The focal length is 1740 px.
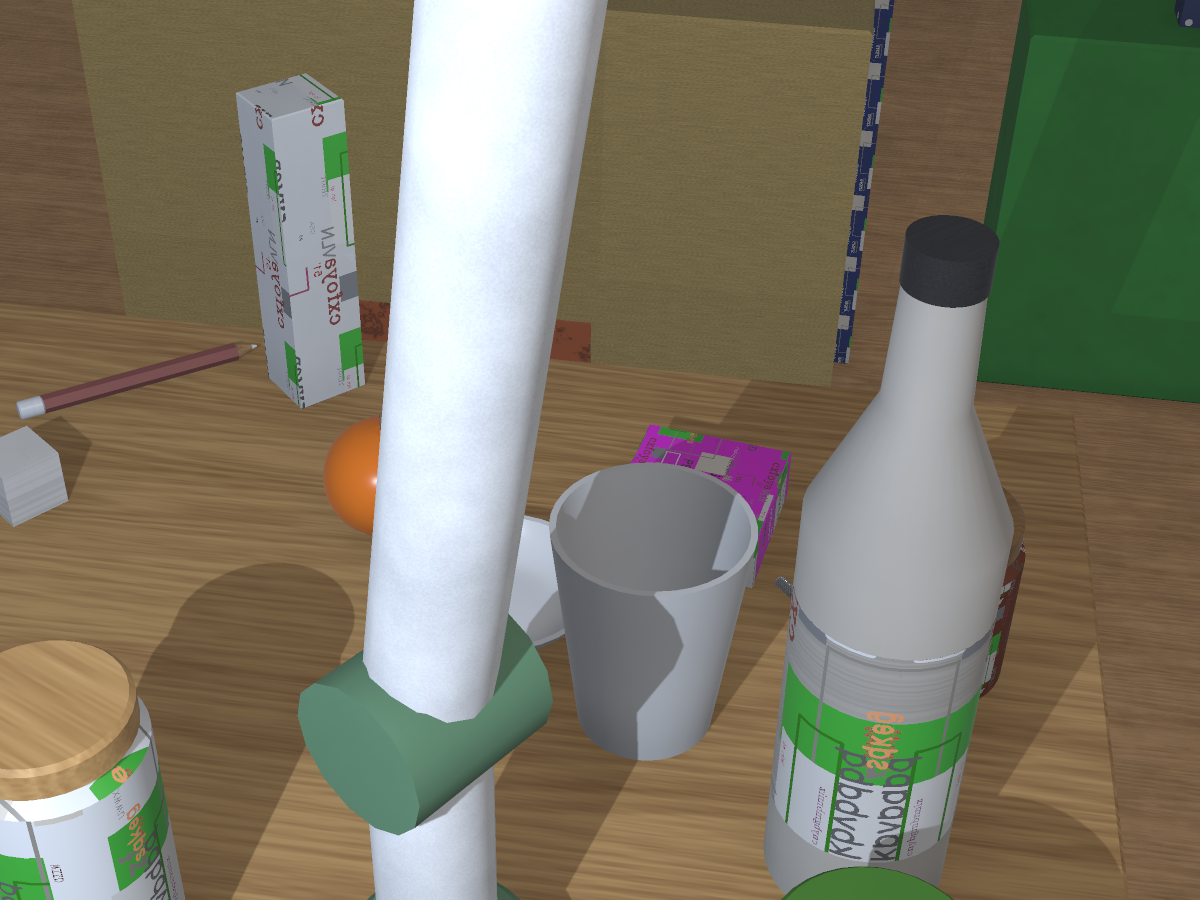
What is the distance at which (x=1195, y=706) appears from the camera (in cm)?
194.5

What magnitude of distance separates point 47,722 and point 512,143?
0.978 feet

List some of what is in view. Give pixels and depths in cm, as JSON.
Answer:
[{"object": "pencil", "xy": [131, 380], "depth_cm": 99.8}, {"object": "bottle", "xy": [895, 591], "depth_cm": 60.3}]

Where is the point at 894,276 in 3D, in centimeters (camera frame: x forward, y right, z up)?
(266.9, 45.1, 26.6)

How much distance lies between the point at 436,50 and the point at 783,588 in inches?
20.30

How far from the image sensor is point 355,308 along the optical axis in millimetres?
978

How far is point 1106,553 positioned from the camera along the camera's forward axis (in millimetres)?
2153

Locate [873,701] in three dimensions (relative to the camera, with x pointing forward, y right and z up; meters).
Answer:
(0.636, 0.100, -0.092)

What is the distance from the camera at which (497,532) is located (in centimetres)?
50.1

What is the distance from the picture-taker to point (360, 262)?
6.883 ft

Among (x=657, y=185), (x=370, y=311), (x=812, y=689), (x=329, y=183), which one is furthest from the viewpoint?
(x=370, y=311)

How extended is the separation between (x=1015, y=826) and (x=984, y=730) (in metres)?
0.057

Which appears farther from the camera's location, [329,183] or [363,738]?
[329,183]

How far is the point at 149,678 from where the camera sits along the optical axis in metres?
0.818

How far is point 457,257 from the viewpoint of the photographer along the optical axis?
0.429 meters

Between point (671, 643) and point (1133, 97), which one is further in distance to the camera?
point (1133, 97)

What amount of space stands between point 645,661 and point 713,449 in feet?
0.693

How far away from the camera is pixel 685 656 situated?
73.6 cm
